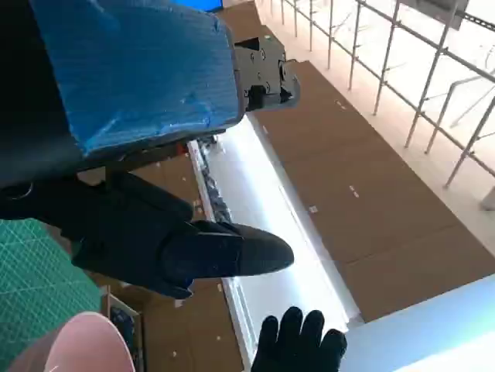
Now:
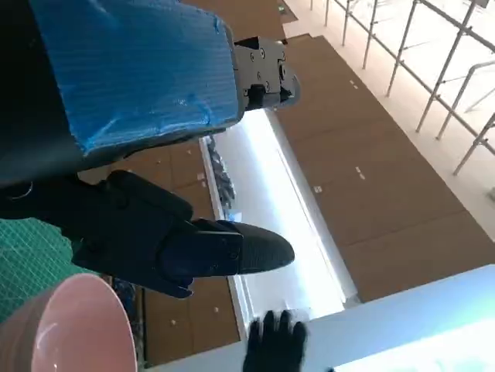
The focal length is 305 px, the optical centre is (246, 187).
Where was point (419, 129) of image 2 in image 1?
[408, 145]
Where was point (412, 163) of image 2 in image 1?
[404, 179]
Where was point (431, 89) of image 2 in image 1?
[416, 106]
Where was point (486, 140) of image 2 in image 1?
[472, 153]
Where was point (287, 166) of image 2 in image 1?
[281, 187]
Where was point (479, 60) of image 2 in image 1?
[459, 78]
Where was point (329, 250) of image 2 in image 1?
[329, 270]
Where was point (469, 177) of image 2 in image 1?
[461, 190]
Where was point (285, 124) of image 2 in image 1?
[277, 147]
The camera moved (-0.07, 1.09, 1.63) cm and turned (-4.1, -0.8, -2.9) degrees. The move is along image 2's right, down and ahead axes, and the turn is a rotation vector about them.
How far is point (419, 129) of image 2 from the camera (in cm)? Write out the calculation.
Same point in image 1: (408, 145)
Lens distortion: small
With the camera's turn undone = (408, 145) rotated by (4.1, 0.8, 2.9) degrees = (418, 131)
Disparity in y = 131 − 129 = 2 px, too small to triangulate
Depth ≈ 262.5 cm
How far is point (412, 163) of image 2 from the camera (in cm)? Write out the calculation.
Same point in image 1: (404, 179)
Lens distortion: small
With the camera's turn undone = (404, 179) rotated by (4.1, 0.8, 2.9) degrees = (411, 165)
Disparity in y = 165 − 163 = 2 px, too small to triangulate
Depth ≈ 202.0 cm
